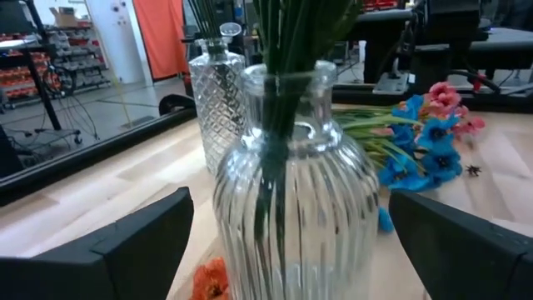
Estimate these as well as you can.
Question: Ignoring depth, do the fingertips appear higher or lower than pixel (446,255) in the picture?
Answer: higher

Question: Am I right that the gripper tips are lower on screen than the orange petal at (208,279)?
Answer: no

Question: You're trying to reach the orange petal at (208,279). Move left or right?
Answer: left

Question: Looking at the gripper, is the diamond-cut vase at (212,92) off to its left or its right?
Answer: left

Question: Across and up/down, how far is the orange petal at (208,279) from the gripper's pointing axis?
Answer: left: 4.5 cm, then down: 6.6 cm

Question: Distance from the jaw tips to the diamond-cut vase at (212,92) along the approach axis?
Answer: 16.0 cm

